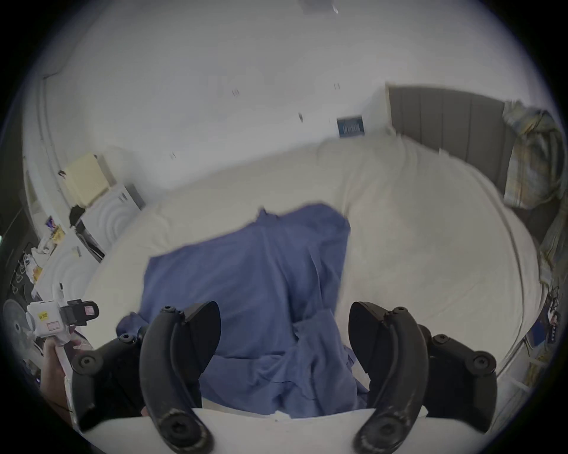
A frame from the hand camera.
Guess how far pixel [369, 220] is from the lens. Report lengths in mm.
343 millimeters

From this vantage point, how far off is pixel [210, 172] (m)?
1.148 meters

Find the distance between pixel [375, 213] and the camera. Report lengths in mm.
350 millimeters

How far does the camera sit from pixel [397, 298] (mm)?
212 millimeters

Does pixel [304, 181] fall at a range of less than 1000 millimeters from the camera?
Yes

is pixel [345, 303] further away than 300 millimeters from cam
No

